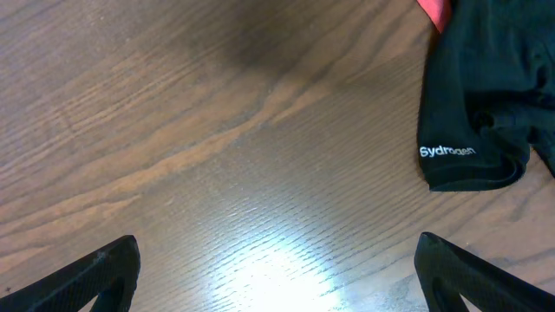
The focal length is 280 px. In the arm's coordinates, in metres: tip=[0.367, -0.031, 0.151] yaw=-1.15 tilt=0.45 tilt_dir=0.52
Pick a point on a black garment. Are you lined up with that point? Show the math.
Black garment: pixel (486, 87)
Going straight down, the gripper lands at: (283, 196)
Gap right in the image ≈ 0.172 m
Gap up in the image ≈ 0.097 m
Image right, in the arm's axes = (cos(yaw), sin(yaw)) = (cos(-1.15), sin(-1.15)) = (0.408, -0.913)
Image up, in the arm's axes = (-sin(yaw), cos(yaw)) = (0.913, 0.408)
Move = gap right × image right + gap up × image up = 0.172 × (0.408, -0.913) + 0.097 × (0.913, 0.408) = (0.159, -0.117) m
Target = tip + move = (0.367, -0.031) + (0.159, -0.117) = (0.526, -0.148) m
Length of the move = √(0.159² + (-0.117)²) = 0.197 m
Lined up (within 0.02 m)? 0.197 ≥ 0.02, so no
